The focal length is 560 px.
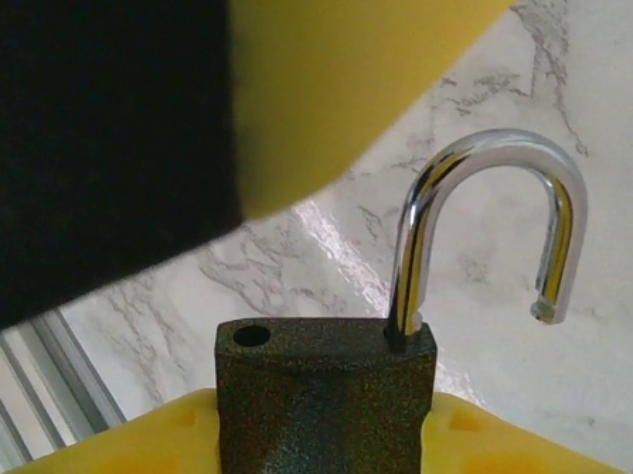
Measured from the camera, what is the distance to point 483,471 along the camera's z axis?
0.237 feet

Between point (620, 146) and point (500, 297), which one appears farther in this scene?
point (500, 297)

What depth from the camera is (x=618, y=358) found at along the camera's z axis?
0.147 meters

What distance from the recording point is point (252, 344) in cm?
8.6

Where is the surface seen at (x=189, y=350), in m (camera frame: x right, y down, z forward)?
(-0.051, 0.045, 0.224)

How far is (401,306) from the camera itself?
80 mm

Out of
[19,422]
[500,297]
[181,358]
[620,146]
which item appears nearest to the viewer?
[620,146]

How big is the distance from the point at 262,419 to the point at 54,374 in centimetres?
22.9

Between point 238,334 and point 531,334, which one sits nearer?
point 238,334

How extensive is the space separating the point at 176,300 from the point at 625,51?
0.175 metres

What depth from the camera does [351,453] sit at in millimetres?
81

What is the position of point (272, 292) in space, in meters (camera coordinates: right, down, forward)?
(-0.016, 0.020, 0.200)

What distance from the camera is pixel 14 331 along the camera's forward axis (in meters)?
0.286

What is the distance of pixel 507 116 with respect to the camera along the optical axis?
0.501ft

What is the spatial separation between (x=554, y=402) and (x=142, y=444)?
12.3cm

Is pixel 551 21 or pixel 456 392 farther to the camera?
pixel 456 392

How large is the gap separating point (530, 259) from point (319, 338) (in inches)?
3.70

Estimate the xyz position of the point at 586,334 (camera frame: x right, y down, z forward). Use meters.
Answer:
(0.073, 0.026, 0.150)

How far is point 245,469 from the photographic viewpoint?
0.084m

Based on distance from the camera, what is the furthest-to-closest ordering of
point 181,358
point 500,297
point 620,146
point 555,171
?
point 181,358 > point 500,297 > point 620,146 > point 555,171

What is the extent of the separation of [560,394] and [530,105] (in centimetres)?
8.0

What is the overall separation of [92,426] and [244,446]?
0.211 meters

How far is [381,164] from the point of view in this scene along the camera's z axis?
173 millimetres
